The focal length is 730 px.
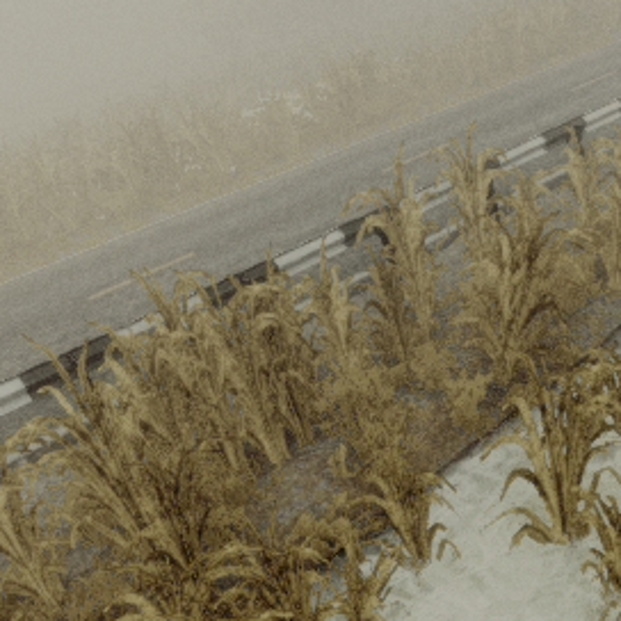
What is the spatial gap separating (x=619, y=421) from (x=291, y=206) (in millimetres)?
8855

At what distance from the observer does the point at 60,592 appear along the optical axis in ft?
19.2

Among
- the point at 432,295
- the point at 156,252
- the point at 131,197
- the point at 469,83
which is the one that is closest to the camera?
the point at 432,295

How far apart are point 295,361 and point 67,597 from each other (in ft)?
8.76

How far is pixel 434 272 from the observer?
7520mm

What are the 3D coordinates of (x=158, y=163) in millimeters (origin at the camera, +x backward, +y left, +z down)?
(-19709, 3582, -3620)

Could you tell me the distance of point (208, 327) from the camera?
613 centimetres

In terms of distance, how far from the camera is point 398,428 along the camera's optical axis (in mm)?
5943

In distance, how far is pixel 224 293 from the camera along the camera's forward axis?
8699mm

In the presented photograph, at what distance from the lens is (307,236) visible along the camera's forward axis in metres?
11.9

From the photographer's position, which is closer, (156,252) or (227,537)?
(227,537)

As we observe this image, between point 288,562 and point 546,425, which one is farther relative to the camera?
point 546,425

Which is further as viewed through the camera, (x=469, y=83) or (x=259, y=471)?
(x=469, y=83)

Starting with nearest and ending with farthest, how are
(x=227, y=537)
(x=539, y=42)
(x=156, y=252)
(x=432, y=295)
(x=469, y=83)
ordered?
(x=227, y=537), (x=432, y=295), (x=156, y=252), (x=469, y=83), (x=539, y=42)

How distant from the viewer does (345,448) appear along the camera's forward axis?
6.00m

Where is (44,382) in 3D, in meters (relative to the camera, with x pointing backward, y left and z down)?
(-7.91, 2.56, 0.76)

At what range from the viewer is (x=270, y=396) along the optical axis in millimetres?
6348

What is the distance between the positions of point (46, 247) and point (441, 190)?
955 centimetres
